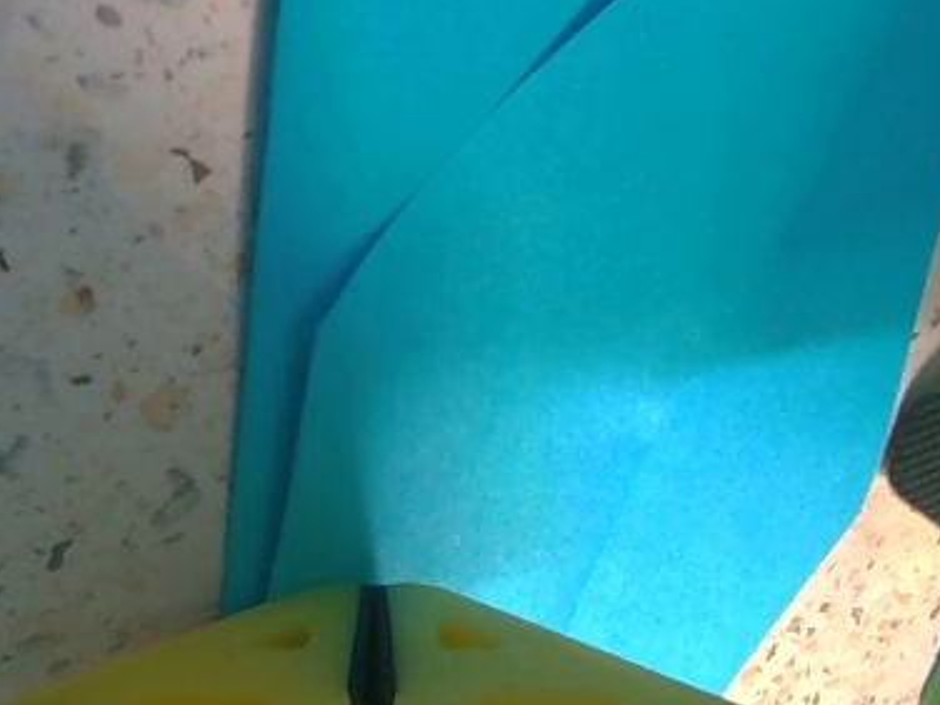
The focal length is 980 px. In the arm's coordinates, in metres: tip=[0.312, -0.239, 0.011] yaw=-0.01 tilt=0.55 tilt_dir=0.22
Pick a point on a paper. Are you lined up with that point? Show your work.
Paper: pixel (613, 173)
Going straight down, the gripper lands at: (365, 620)
Gap right in the picture ≈ 0.027 m
Gap up in the picture ≈ 0.041 m
Picture right, in the arm's axes = (cos(yaw), sin(yaw)) = (cos(-0.01), sin(-0.01)) = (1.000, -0.010)
Picture up, in the arm's axes = (-sin(yaw), cos(yaw)) = (0.010, 1.000)
Move = gap right * picture right + gap up * picture up = 0.027 * (1.000, -0.010) + 0.041 * (0.010, 1.000) = (0.027, 0.041) m
New position = tip + move = (0.312, -0.239) + (0.027, 0.041) = (0.339, -0.198) m
Distance to move = sqrt(0.027^2 + 0.041^2) = 0.049 m
Lined up (within 0.02 m)? 0.049 >= 0.02, so no
